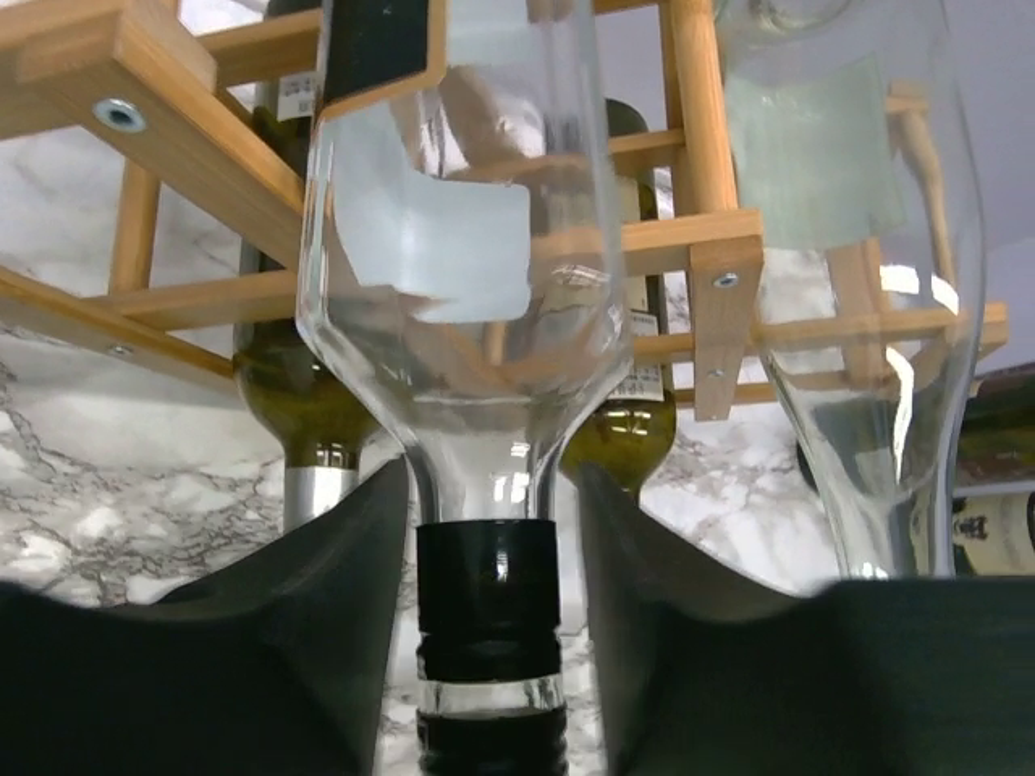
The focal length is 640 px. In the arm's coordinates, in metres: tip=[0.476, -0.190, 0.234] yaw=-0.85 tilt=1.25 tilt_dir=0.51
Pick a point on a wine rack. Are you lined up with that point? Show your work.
Wine rack: pixel (117, 68)
Where the gripper would land if lowered straight down: (494, 476)
Offset right in the image ≈ -0.086 m
Offset up in the image ≈ 0.050 m
Image right, in the arm's axes = (cos(yaw), sin(yaw)) = (cos(-0.85), sin(-0.85)) = (0.660, -0.751)
Image up, in the arm's axes = (-sin(yaw), cos(yaw)) = (0.751, 0.660)
Move = offset right · image right + offset up · image up = -0.086 · (0.660, -0.751) + 0.050 · (0.751, 0.660) = (-0.019, 0.098) m
Target = tip + move = (0.476, -0.190) + (-0.019, 0.098) = (0.457, -0.092) m
Length of the move = √((-0.019)² + 0.098²) = 0.100 m
Lined up (within 0.02 m)? 0.100 ≥ 0.02, so no
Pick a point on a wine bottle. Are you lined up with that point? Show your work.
Wine bottle: pixel (321, 427)
Where the gripper would land if lowered straight down: (494, 476)
Offset right in the image ≈ -0.012 m
Offset up in the image ≈ 0.035 m
Image right, in the arm's axes = (cos(yaw), sin(yaw)) = (cos(-0.85), sin(-0.85)) = (0.660, -0.751)
Image up, in the arm's axes = (-sin(yaw), cos(yaw)) = (0.751, 0.660)
Move = offset right · image right + offset up · image up = -0.012 · (0.660, -0.751) + 0.035 · (0.751, 0.660) = (0.018, 0.032) m
Target = tip + move = (0.476, -0.190) + (0.018, 0.032) = (0.494, -0.158) m
Length of the move = √(0.018² + 0.032²) = 0.037 m
Lined up (within 0.02 m)? 0.037 ≥ 0.02, so no
